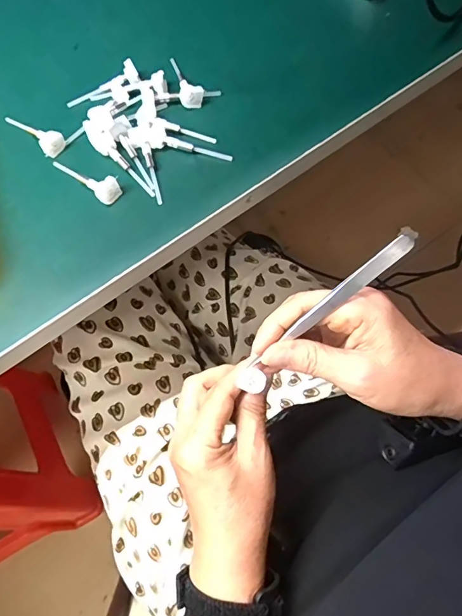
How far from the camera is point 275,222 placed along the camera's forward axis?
1.15 meters

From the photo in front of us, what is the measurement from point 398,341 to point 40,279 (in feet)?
0.79

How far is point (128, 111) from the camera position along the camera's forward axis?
0.35 metres

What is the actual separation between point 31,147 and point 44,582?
0.87 meters

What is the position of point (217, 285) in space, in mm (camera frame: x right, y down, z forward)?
(-16, -27, 515)

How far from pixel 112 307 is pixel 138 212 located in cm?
16.4

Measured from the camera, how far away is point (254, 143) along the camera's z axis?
0.34 metres

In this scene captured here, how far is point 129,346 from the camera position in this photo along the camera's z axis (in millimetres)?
440

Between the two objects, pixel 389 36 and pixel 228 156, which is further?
pixel 389 36

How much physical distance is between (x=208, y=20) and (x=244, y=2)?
4.1 centimetres

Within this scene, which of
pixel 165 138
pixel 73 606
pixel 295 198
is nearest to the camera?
pixel 165 138

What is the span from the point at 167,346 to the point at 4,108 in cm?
26.6

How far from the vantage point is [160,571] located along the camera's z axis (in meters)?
0.40

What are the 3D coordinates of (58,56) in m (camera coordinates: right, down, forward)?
(-0.158, -0.230, 0.396)

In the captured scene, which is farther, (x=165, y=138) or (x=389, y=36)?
(x=389, y=36)

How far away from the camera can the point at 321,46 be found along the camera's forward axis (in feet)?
1.25

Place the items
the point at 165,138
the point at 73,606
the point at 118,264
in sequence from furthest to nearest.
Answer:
the point at 73,606
the point at 165,138
the point at 118,264

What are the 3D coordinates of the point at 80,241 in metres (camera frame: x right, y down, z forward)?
(-0.108, -0.048, 0.312)

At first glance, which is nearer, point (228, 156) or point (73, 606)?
point (228, 156)

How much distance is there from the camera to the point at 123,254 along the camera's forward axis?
30.9 cm

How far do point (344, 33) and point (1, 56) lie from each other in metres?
0.31

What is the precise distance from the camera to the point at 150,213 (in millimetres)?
319

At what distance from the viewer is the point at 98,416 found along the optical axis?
1.433 ft
